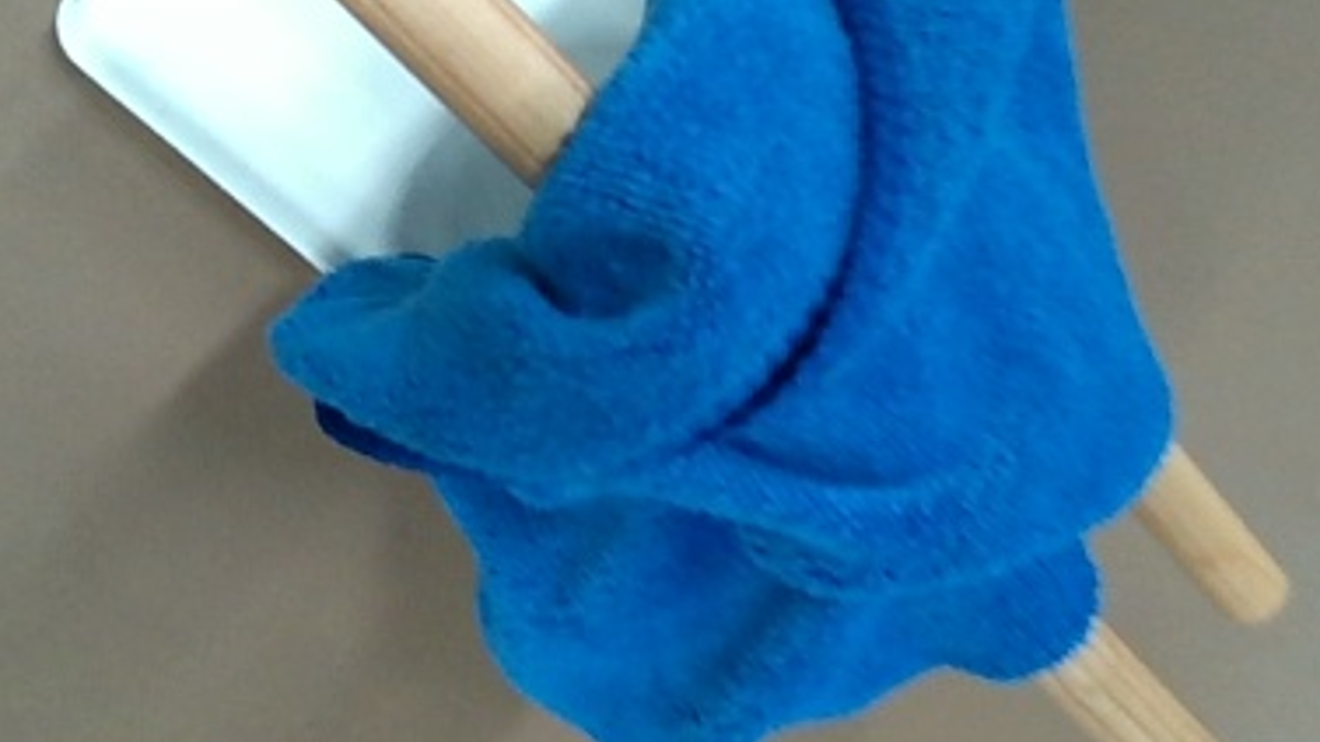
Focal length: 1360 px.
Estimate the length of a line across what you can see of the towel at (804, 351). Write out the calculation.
Actual size ≈ 13.9 cm
Edge pixels: (504, 668), (1072, 69)
Size in pixels = √((1072 - 504)² + (668 - 69)²) = 825 px
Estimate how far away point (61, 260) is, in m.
0.275
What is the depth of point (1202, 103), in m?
0.363
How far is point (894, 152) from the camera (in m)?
0.178
